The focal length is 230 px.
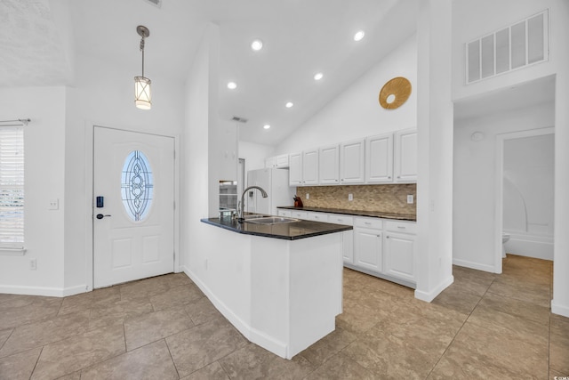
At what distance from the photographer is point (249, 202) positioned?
553 cm

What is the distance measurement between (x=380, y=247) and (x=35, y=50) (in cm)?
449

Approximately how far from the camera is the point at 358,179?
12.7ft

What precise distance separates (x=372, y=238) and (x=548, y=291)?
2.18 metres

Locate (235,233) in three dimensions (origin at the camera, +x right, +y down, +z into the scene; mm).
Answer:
(-451, 398, 2094)

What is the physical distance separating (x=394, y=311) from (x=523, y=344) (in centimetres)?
97

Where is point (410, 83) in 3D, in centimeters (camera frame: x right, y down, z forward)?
(199, -169, 362)

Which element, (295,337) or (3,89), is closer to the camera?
(295,337)

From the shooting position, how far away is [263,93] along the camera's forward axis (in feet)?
14.0

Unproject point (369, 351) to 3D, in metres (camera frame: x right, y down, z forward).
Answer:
(0.66, 1.26, 1.79)

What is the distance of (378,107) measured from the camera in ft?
13.2

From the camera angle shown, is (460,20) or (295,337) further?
(460,20)

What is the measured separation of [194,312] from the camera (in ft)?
7.75

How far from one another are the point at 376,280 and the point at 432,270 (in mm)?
781

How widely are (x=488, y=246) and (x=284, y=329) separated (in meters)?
3.78

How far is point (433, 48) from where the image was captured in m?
2.69

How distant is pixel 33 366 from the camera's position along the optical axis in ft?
5.35

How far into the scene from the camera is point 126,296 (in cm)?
272

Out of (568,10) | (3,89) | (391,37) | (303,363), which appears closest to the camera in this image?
(303,363)

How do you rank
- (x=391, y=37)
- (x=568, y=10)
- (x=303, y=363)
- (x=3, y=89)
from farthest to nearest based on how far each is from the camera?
(x=391, y=37) → (x=3, y=89) → (x=568, y=10) → (x=303, y=363)

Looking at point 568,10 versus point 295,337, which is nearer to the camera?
point 295,337

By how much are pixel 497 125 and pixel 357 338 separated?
3.88 metres

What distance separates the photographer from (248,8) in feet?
8.77
